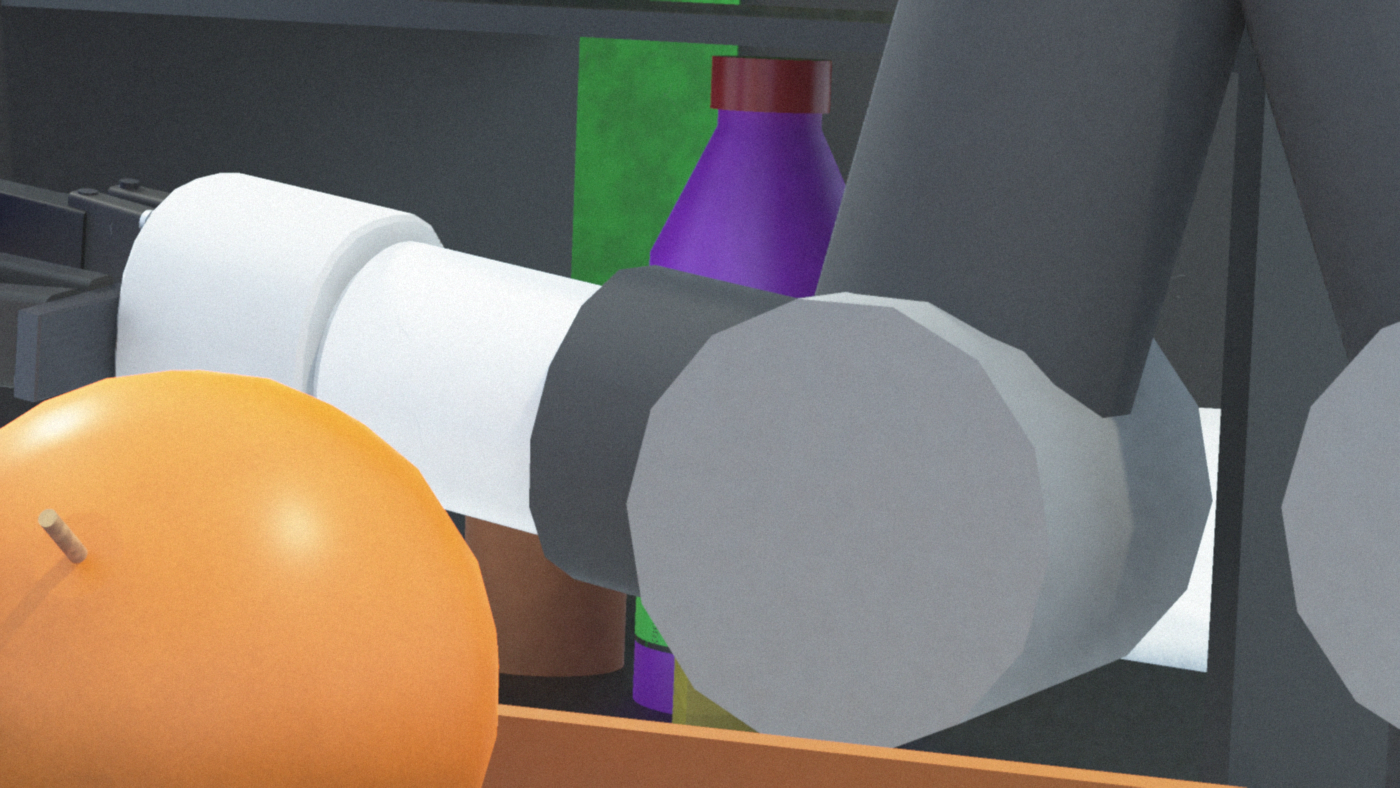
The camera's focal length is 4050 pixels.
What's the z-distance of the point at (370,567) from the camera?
51.3 cm

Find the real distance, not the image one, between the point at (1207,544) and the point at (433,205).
35.2 cm

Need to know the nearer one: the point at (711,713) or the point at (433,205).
the point at (711,713)

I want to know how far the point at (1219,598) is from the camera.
82.2 cm

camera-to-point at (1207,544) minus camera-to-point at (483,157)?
20.7 cm

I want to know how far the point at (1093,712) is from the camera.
102.9 cm

